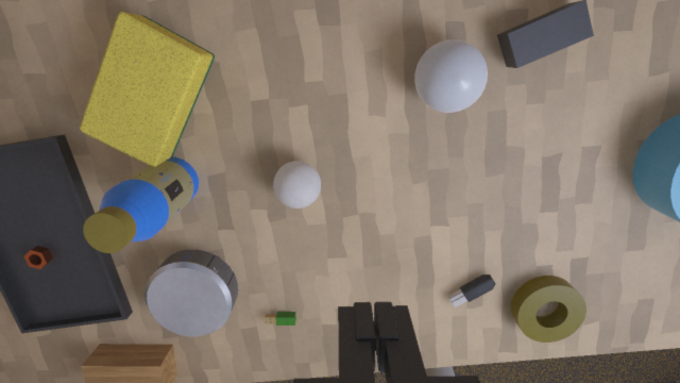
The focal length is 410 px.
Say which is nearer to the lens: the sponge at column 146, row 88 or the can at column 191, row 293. the sponge
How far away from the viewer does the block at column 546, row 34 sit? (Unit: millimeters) 324 mm
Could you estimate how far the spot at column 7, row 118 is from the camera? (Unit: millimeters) 374 mm
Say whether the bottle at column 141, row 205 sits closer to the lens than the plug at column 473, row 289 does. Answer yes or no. yes
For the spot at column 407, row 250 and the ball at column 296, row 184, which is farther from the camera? the spot at column 407, row 250
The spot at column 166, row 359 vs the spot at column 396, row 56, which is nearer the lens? the spot at column 396, row 56
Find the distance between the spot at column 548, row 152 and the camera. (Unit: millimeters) 380 mm
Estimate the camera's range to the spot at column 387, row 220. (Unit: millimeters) 404 mm
